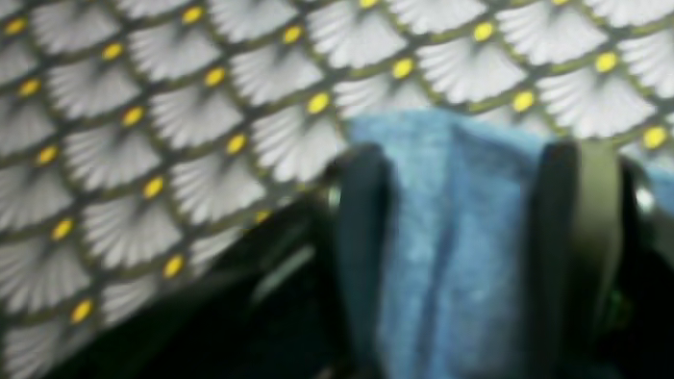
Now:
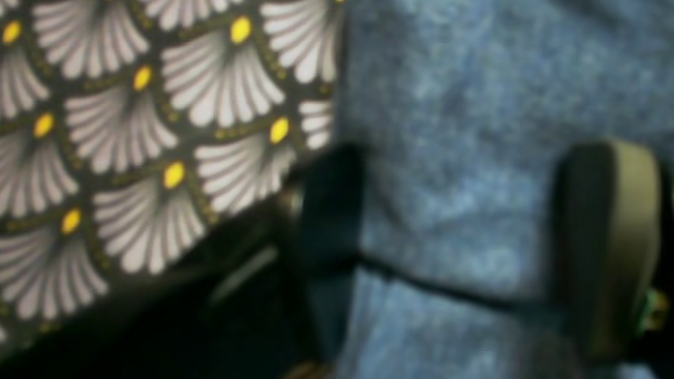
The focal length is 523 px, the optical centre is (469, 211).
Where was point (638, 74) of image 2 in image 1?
hidden
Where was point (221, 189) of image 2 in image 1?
hidden
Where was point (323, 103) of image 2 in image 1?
hidden
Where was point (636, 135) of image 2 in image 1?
hidden
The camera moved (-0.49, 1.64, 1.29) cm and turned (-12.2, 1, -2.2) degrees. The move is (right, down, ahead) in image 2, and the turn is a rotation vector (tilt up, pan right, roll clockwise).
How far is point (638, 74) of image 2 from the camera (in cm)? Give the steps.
Match in image 1: hidden, so can't triangulate
Estimated depth ~ 11.2 cm
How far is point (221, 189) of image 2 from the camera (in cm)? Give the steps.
Match in image 1: hidden, so can't triangulate
Estimated depth ~ 13.0 cm
